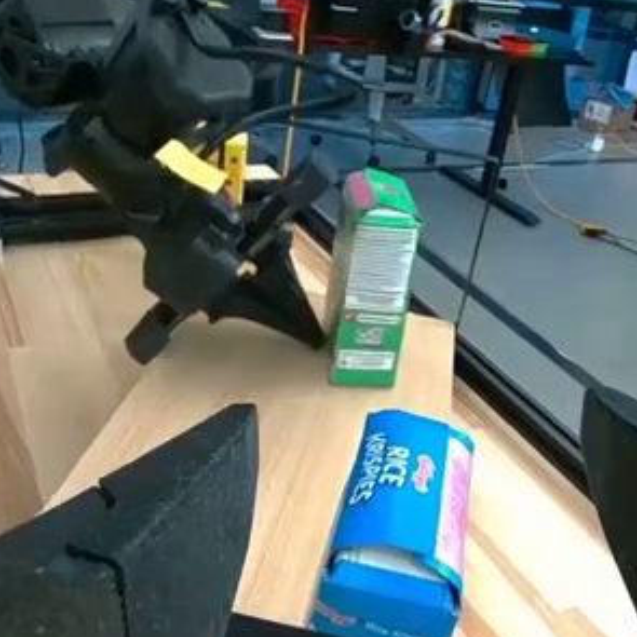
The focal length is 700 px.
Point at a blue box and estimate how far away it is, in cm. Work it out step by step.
Location: (391, 586)
Edges: (339, 515), (463, 548)
Apparent span = sqrt((463 - 339)**2 + (548 - 515)**2) = 128 px
Physical span ~ 3.4 cm
Distance = focal length * physical span / apparent span = 700 * 3.4 / 128 = 18.6 cm
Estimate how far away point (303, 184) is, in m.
0.43
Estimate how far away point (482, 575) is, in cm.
39.6
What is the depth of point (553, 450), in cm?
49.2
